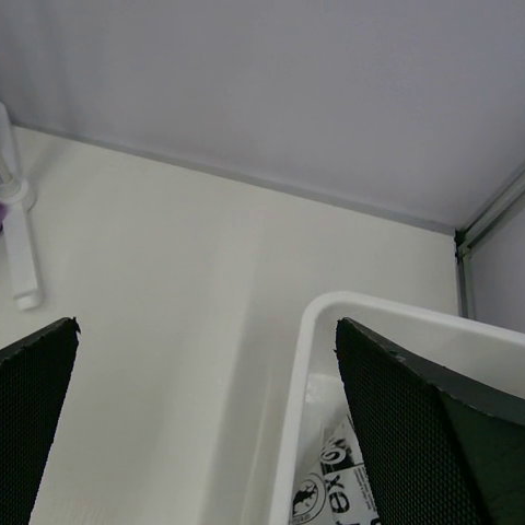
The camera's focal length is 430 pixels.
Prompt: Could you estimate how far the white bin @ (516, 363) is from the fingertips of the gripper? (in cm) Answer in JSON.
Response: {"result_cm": 36}

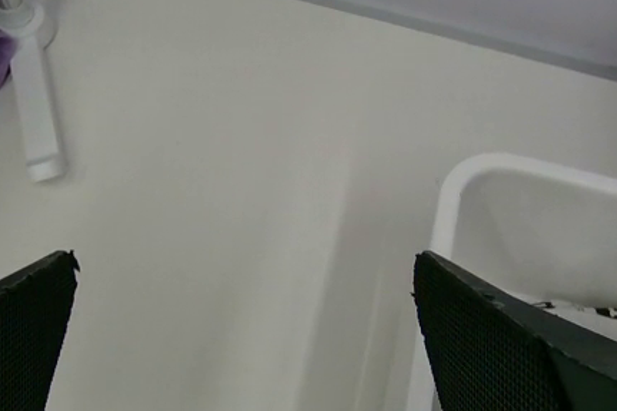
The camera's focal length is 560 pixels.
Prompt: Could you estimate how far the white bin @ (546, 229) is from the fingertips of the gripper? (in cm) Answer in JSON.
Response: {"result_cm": 29}

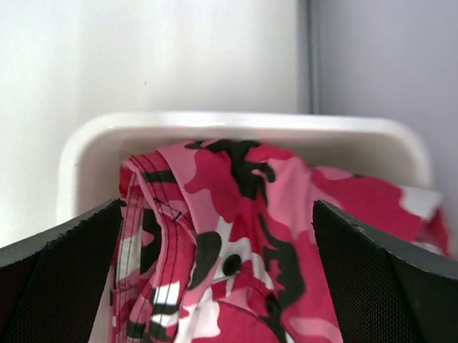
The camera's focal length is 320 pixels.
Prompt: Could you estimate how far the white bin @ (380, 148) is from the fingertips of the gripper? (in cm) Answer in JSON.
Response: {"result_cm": 18}

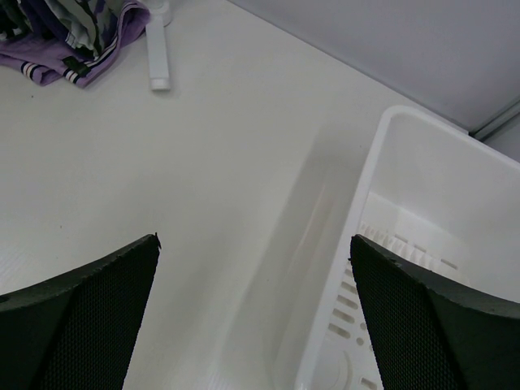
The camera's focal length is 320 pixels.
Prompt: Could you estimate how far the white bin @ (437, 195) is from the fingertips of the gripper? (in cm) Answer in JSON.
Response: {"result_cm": 38}

